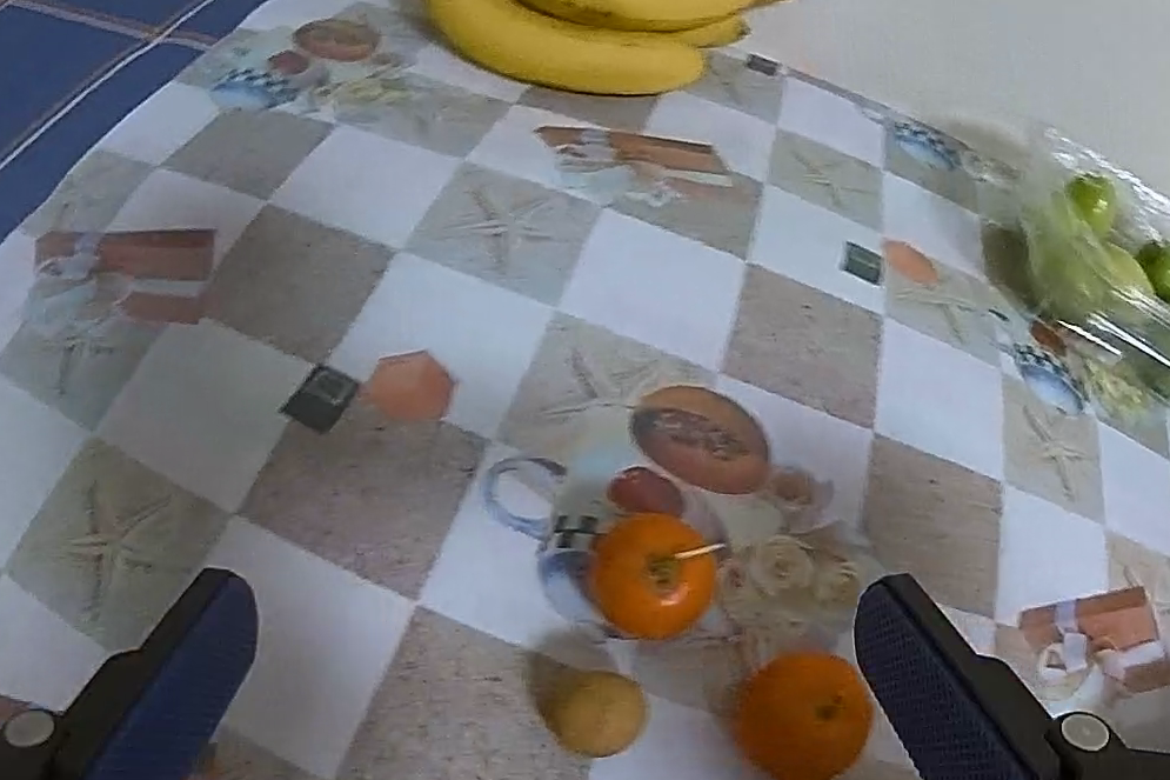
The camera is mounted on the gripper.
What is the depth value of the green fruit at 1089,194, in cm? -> about 33.3 cm
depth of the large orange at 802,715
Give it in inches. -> about 6.7 in
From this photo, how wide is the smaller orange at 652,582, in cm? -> about 3.7 cm
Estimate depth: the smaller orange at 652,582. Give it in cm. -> about 19.1 cm
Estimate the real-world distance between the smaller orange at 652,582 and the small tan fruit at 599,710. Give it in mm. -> about 38 mm
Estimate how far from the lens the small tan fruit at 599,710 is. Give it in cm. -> about 17.7 cm
